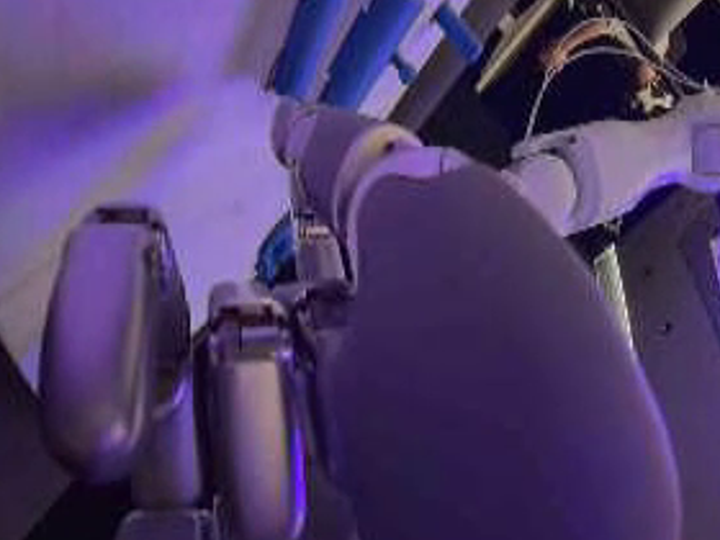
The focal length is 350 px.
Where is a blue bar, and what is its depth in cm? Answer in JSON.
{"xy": [374, 37], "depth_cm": 14.3}
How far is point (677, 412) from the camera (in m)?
1.43
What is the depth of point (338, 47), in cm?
15.0
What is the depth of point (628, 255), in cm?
241.0
